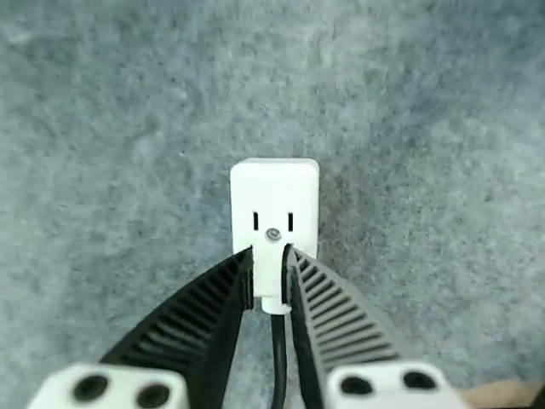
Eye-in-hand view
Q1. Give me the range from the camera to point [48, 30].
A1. Looks like 14.6 cm.

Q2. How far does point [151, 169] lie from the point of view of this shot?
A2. Approximately 15.3 cm.

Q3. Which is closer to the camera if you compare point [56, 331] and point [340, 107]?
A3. It's point [340, 107].

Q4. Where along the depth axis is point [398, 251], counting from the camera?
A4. Around 14.6 cm.

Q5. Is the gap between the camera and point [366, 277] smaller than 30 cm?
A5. yes

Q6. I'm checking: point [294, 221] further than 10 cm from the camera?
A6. yes

